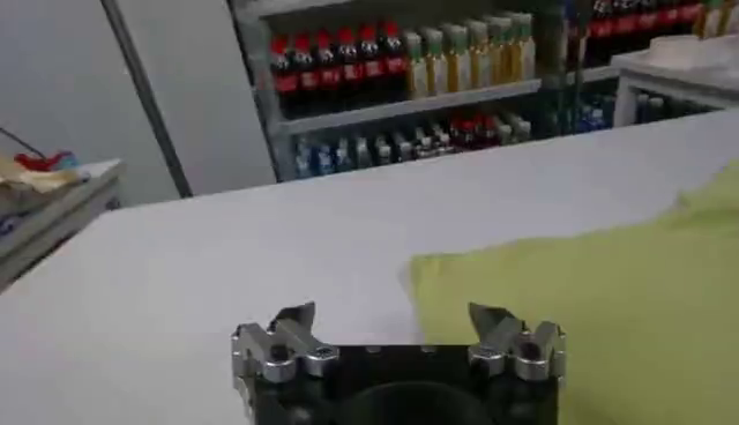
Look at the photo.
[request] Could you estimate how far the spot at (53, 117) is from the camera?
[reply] Roughly 179.7 centimetres from the viewpoint.
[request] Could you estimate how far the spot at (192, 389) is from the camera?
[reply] Roughly 28.3 centimetres from the viewpoint.
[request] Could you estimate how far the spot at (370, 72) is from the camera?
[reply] Roughly 123.3 centimetres from the viewpoint.
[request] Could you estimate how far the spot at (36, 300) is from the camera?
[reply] Roughly 42.2 centimetres from the viewpoint.
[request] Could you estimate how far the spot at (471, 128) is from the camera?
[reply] Roughly 139.0 centimetres from the viewpoint.
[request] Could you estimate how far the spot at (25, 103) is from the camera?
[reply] Roughly 176.7 centimetres from the viewpoint.
